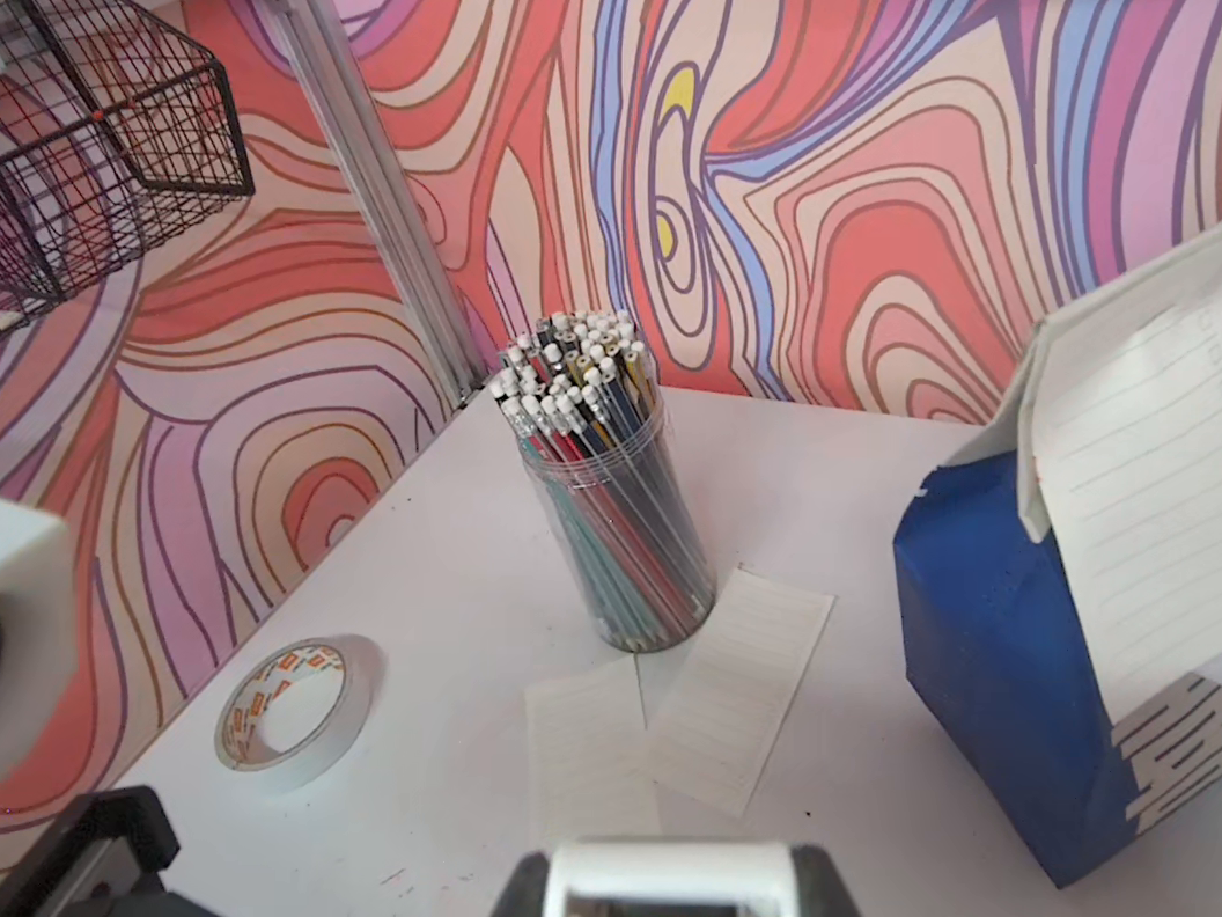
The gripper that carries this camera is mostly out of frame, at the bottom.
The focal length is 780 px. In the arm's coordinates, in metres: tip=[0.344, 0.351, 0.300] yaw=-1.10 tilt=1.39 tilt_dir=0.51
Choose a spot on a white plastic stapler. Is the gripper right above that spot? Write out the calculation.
White plastic stapler: at (656, 872)
Spot straight below the gripper: (687, 893)
Gap right in the image ≈ 0.000 m
Gap up in the image ≈ -0.003 m
Image right, in the arm's axes = (cos(yaw), sin(yaw)) = (cos(-1.10), sin(-1.10)) = (0.454, -0.891)
Image up, in the arm's axes = (-sin(yaw), cos(yaw)) = (0.891, 0.454)
Move = gap right × image right + gap up × image up = 0.000 × (0.454, -0.891) + (-0.003) × (0.891, 0.454) = (-0.003, -0.001) m
New position = tip + move = (0.344, 0.351) + (-0.003, -0.001) = (0.341, 0.350) m
Length of the move = √((-0.003)² + (-0.001)²) = 0.003 m
Lined up (within 0.02 m)? 0.003 < 0.02, so yes
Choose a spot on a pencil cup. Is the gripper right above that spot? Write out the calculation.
Pencil cup: at (630, 528)
Spot straight below the gripper: (687, 893)
Gap right in the image ≈ -0.072 m
Gap up in the image ≈ 0.269 m
Image right, in the arm's axes = (cos(yaw), sin(yaw)) = (cos(-1.10), sin(-1.10)) = (0.454, -0.891)
Image up, in the arm's axes = (-sin(yaw), cos(yaw)) = (0.891, 0.454)
Move = gap right × image right + gap up × image up = -0.072 × (0.454, -0.891) + 0.269 × (0.891, 0.454) = (0.207, 0.186) m
New position = tip + move = (0.344, 0.351) + (0.207, 0.186) = (0.551, 0.537) m
Length of the move = √(0.207² + 0.186²) = 0.278 m
Lined up (within 0.02 m)? 0.278 ≥ 0.02, so no
